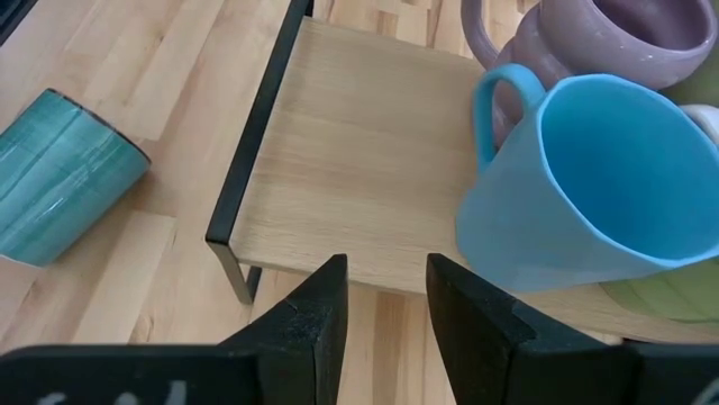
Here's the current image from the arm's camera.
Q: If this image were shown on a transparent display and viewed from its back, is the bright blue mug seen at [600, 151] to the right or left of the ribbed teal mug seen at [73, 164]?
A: left
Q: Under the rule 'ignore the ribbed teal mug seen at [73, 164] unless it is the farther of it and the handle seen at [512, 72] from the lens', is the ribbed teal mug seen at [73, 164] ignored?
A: no
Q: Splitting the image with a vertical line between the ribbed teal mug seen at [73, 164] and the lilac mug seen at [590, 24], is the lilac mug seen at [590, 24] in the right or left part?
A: right
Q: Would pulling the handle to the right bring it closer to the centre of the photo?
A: no
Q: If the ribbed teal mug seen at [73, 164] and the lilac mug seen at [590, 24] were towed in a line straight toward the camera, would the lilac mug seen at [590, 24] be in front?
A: yes
